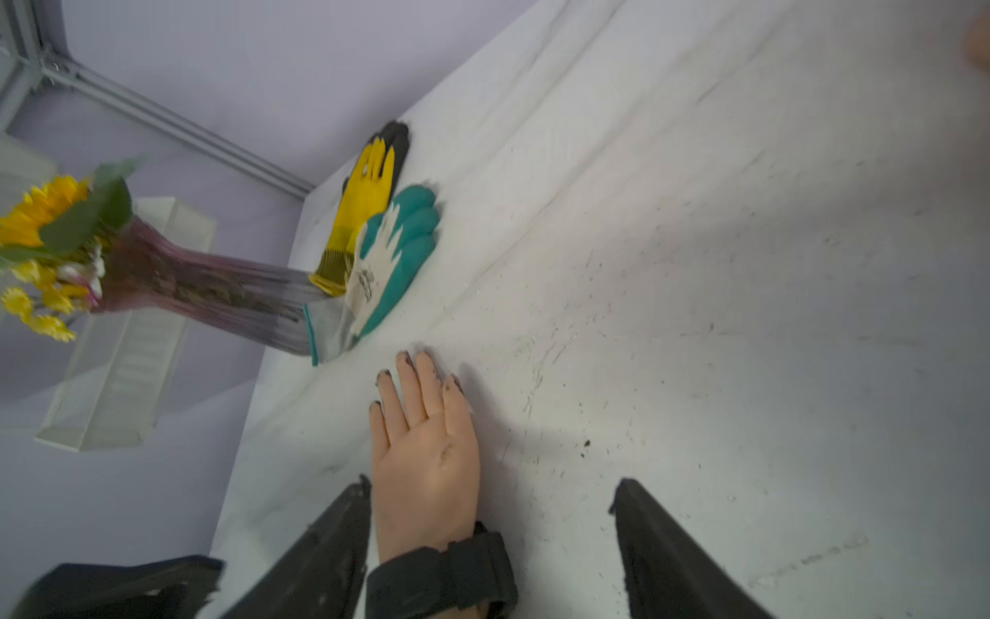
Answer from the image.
**Please find the distance between the black watch and the gripper's fingertips.**
12.2 cm

**which direction should the robot hand go, and how much, to face the yellow glove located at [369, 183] straight on**
Left 16.1 cm, up 1.4 cm

**How far must you still advance to be level with the yellow glove?**
41.1 cm

